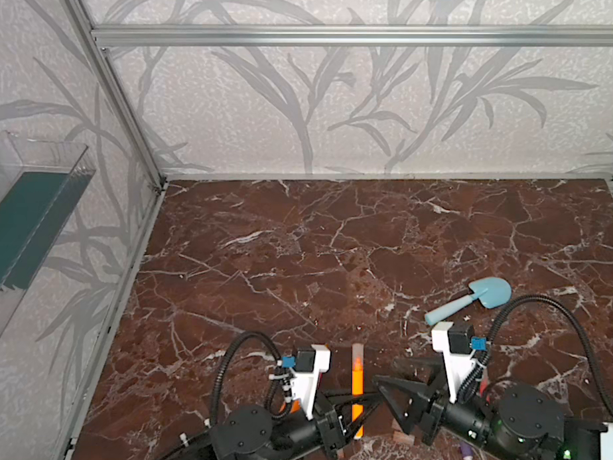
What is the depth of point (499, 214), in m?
1.175
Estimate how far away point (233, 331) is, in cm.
97.4
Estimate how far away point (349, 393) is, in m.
0.700
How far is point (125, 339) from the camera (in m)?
0.958
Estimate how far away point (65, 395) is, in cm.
91.1
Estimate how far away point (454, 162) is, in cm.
125.5
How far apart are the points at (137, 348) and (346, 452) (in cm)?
45.1
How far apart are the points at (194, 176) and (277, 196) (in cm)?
24.2
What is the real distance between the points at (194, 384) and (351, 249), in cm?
41.8
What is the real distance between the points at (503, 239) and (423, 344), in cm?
32.7
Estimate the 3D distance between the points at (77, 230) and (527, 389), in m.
0.872
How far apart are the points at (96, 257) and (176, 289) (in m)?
0.178
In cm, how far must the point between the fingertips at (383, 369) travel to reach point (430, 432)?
10.9
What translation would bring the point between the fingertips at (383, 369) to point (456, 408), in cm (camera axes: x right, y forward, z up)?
8.8, -6.6, -2.8
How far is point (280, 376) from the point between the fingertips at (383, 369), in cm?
13.7
